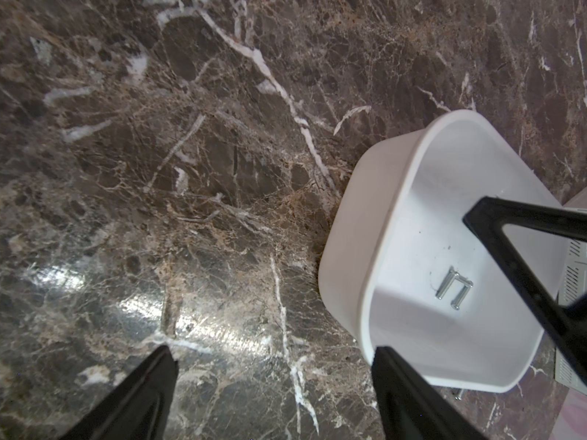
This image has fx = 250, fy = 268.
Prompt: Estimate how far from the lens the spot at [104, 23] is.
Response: The depth is 0.117 meters.

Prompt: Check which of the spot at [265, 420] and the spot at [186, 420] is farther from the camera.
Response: My answer is the spot at [265, 420].

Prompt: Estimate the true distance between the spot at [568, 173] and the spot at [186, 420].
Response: Just about 0.556 meters.

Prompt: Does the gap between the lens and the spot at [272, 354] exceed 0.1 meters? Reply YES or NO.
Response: YES

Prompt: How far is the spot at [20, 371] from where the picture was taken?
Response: Roughly 0.120 meters.

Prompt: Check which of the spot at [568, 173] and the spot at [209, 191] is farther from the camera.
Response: The spot at [568, 173] is the more distant one.

